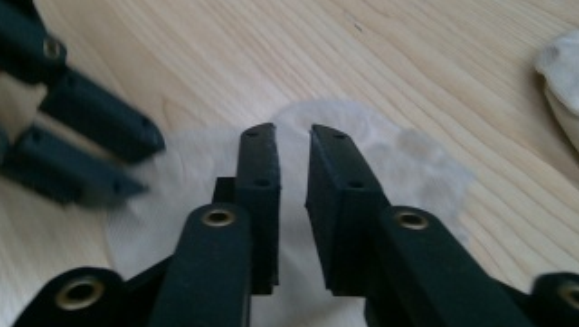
Q1. Guess how far the surface at (69, 181) is from the lens. Roughly is fine.
A1. Roughly 4 inches

Q2. Guess how far the surface at (436, 111) is from the lens. Roughly is fine.
A2. Roughly 7 inches

Q3. Guess how far the surface at (46, 37) is from the lens. Roughly is fine.
A3. Roughly 4 inches

